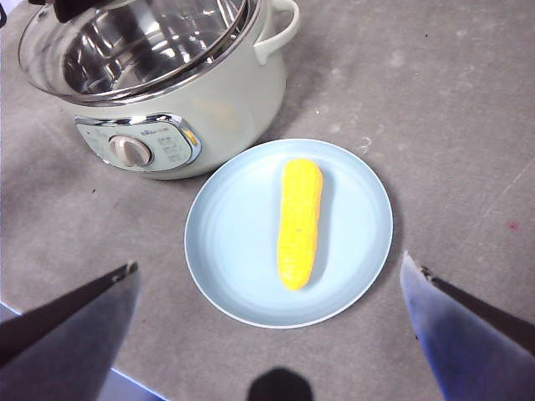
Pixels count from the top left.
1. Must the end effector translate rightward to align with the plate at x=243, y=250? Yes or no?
no
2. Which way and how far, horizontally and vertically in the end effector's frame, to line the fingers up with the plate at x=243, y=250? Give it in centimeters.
Move the gripper 3.0 cm to the left and 11.0 cm down.
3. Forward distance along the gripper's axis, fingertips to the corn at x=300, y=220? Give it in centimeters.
About 19.8 cm along the axis.
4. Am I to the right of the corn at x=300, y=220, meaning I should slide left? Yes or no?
no
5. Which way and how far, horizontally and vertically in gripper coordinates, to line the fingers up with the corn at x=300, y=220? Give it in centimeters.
To center the corn at x=300, y=220 on the tool axis, the gripper moves 2.5 cm to the right and 7.0 cm down.
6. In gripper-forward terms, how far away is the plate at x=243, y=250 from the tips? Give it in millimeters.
About 214 mm along the axis.
